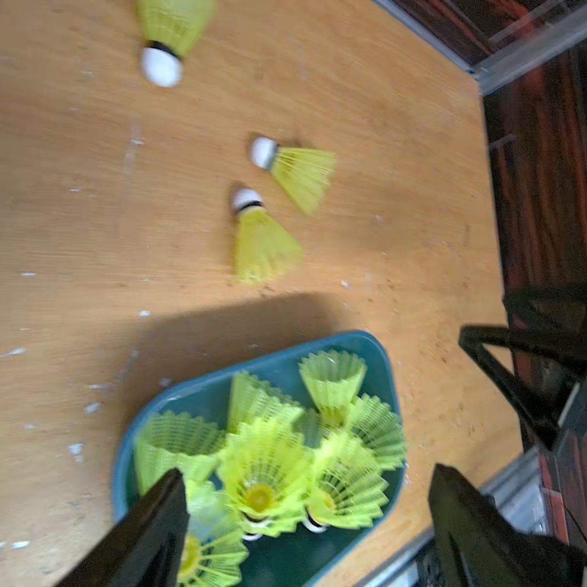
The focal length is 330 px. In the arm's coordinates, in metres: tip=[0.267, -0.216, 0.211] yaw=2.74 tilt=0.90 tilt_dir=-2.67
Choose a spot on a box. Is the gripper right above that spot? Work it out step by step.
Box: pixel (138, 432)
Where the gripper would land: (133, 405)
Error right in the image: about -0.010 m
Error up in the image: about -0.007 m
Image right, in the arm's axes = (cos(yaw), sin(yaw)) = (cos(2.74), sin(2.74)) = (-0.920, 0.391)
Image up, in the arm's axes = (-sin(yaw), cos(yaw)) = (-0.391, -0.920)
Move = error right * image right + error up * image up = -0.010 * (-0.920, 0.391) + (-0.007) * (-0.391, -0.920) = (0.012, 0.003) m
Goal = tip + move = (0.267, -0.216) + (0.012, 0.003) = (0.279, -0.213) m
Distance to move = sqrt(0.012^2 + 0.003^2) = 0.012 m
Lined up (within 0.02 m)? 0.012 < 0.02, so yes
